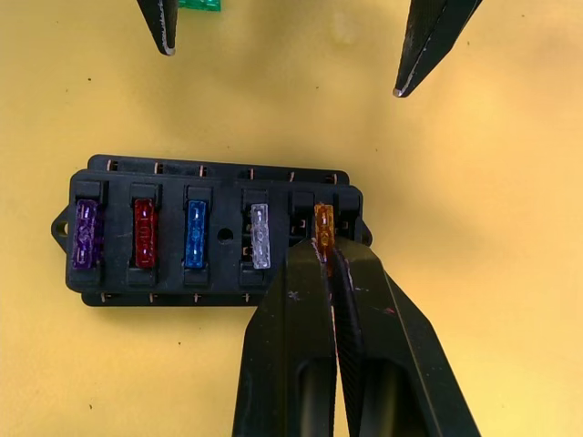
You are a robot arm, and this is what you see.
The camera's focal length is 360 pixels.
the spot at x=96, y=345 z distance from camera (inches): 4.9
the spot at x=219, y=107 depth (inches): 5.3
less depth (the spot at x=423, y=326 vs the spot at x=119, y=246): spot at x=423, y=326
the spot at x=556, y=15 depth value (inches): 6.4
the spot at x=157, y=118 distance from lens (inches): 5.1
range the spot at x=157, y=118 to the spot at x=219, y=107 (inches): 0.9
